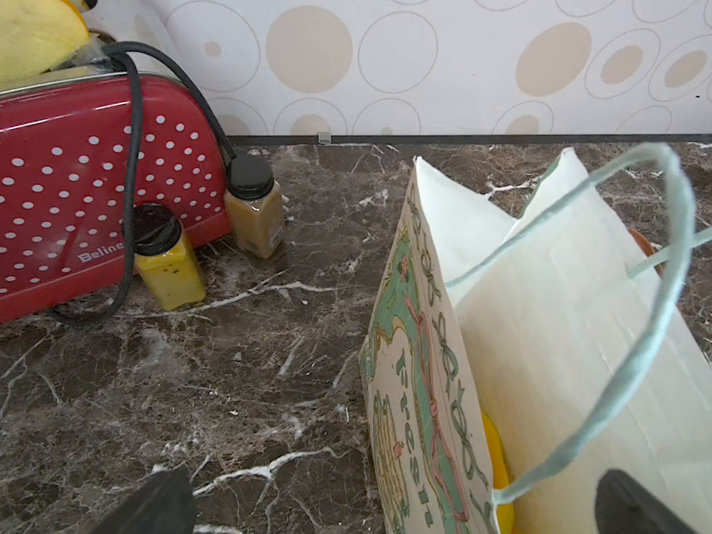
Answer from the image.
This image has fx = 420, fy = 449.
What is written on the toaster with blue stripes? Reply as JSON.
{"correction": "The toaster has white dots, not blue stripes", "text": "Beline"}
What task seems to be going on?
Possibly packing or unpacking a paper bag
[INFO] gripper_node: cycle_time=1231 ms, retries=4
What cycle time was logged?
1231 ms
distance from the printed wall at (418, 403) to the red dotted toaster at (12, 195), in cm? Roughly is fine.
32
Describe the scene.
A dark marbled countertop holds a toaster with a polka-dot pattern, two small black-capped bottles and an open paper gift bag with light handles. Something yellow is partly visible inside the bag. The wall behind is pale with a pattern of circles and ovals.
